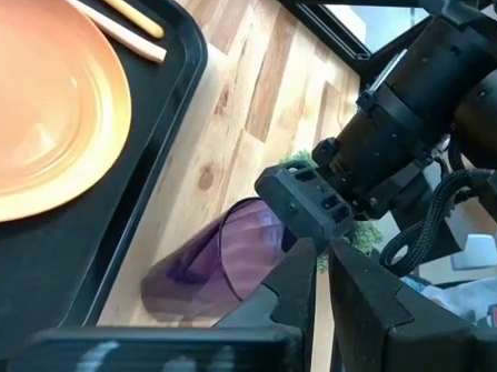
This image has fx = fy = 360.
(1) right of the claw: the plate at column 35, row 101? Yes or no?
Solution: No.
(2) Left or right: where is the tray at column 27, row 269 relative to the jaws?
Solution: Left.
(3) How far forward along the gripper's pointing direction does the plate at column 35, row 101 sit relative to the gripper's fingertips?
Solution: 24.9 cm.
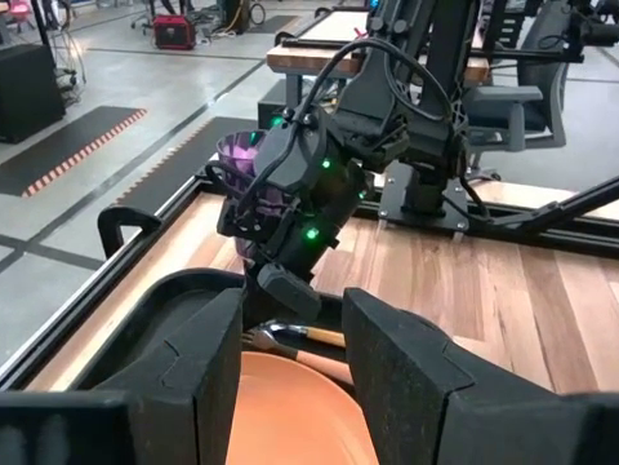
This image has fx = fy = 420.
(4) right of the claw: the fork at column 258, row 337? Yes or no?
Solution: No.
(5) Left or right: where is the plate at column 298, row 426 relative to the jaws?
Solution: Right.
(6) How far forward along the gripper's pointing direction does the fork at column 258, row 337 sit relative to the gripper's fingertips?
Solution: 29.4 cm.
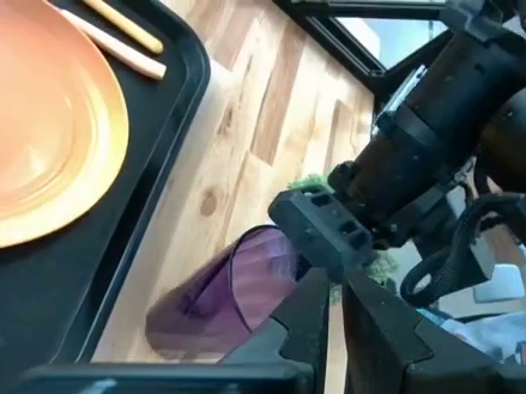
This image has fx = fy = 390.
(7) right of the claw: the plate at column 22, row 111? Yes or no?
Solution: No.
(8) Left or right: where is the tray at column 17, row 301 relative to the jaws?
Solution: Left.
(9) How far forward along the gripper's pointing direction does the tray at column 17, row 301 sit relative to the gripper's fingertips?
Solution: 16.4 cm.
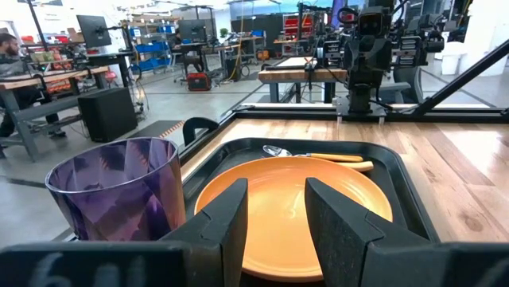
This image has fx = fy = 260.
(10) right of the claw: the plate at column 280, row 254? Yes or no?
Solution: Yes.
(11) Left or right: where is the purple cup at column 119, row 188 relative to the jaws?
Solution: Left.
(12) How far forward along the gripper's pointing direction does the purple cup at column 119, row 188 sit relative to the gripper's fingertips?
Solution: 4.4 cm.
